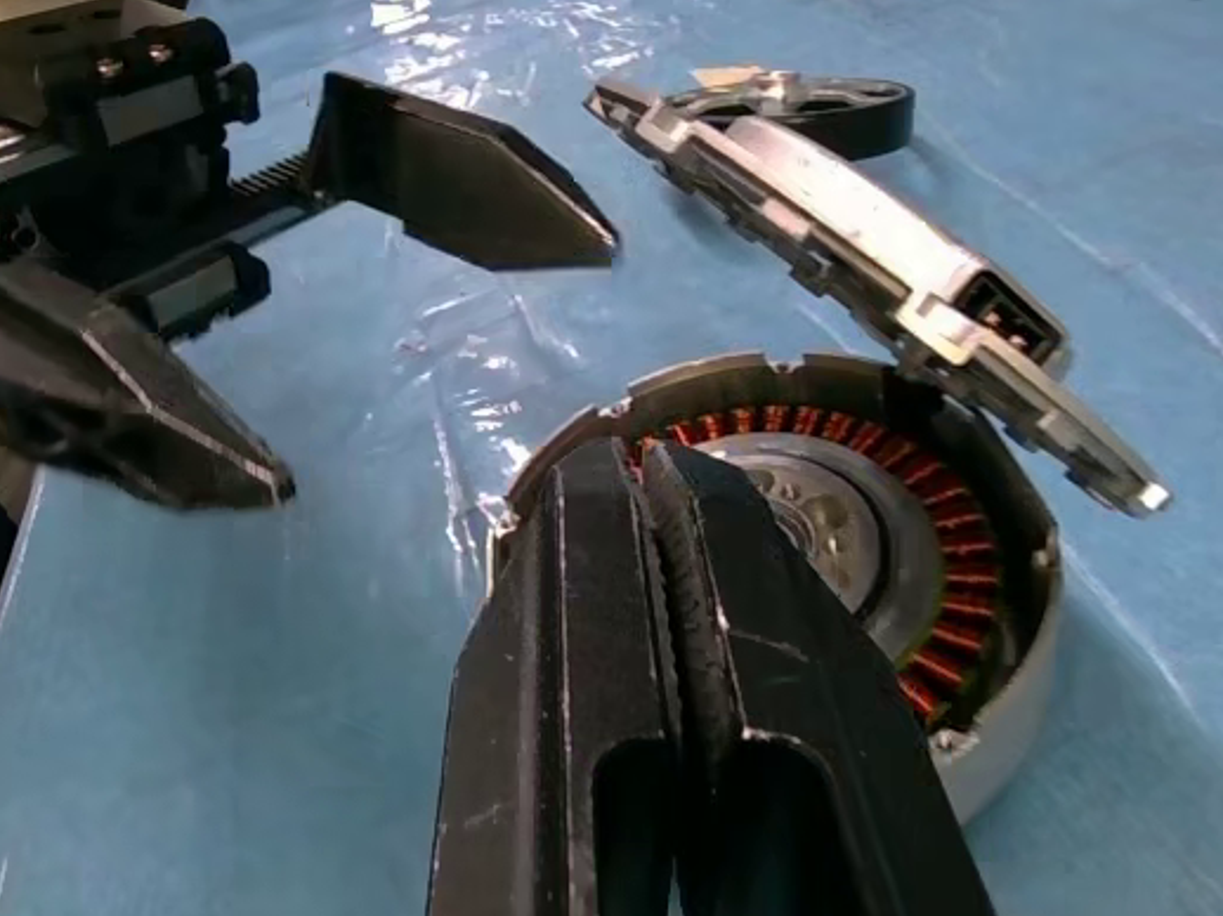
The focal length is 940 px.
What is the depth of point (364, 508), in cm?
24.6
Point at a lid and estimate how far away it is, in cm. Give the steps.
Position in the image: (964, 329)
Edge pixels: (861, 323), (931, 225)
Span in the image = √((931 - 861)² + (323 - 225)²) = 120 px
Physical span ≈ 1.6 cm
Depth = focal length · physical span / span in the image = 940 · 1.6 / 120 = 12.5 cm
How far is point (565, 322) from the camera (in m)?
0.288
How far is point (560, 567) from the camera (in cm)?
7.1
